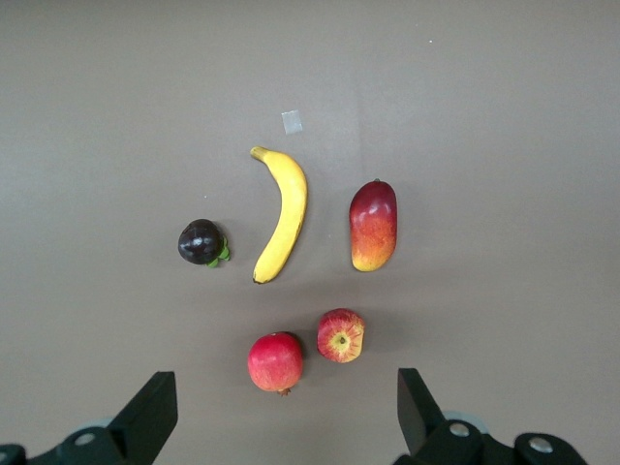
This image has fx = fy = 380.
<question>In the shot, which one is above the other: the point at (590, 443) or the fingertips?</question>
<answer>In the shot, the fingertips are above the point at (590, 443).</answer>
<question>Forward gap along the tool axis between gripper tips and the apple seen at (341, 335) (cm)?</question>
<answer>The apple seen at (341, 335): 31.0 cm.</answer>
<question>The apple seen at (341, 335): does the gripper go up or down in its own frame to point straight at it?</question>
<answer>Shift down.</answer>
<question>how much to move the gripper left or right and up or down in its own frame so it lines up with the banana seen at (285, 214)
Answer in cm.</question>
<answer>Move 2.8 cm left and 6.2 cm up.</answer>
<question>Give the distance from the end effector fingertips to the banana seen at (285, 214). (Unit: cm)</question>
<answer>I'd put it at 35.8 cm.</answer>
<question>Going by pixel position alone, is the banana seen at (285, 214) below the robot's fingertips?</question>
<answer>No.</answer>
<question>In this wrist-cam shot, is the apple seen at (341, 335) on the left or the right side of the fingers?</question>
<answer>Going by the photo, right.</answer>
